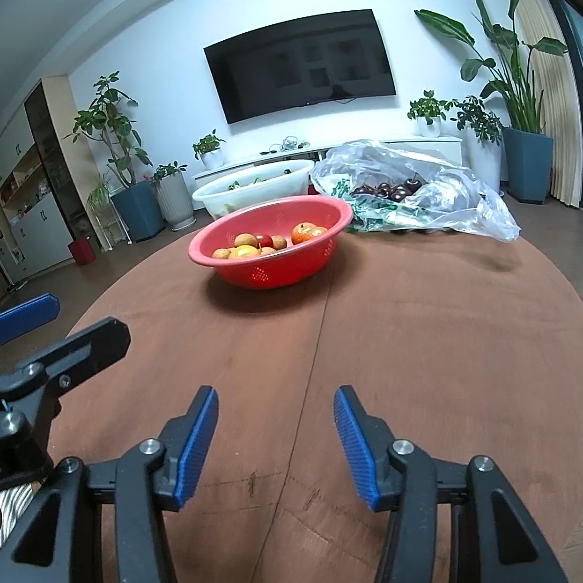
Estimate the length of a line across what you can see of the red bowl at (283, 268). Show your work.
True size: about 14.6 cm
Edges: (197, 262), (344, 227)
Size in pixels = sqrt((344 - 197)^2 + (262 - 227)^2) = 151 px
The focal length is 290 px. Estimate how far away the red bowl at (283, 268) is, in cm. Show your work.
Distance from the camera = focal length * true size / size in pixels = 290 * 14.6 / 151 = 28.0 cm
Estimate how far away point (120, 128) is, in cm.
180.8
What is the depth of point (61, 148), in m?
1.89
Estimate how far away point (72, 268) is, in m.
2.71
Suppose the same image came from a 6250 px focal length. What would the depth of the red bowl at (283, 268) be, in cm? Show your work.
Distance from the camera = focal length * true size / size in pixels = 6250 * 14.6 / 151 = 604.3 cm
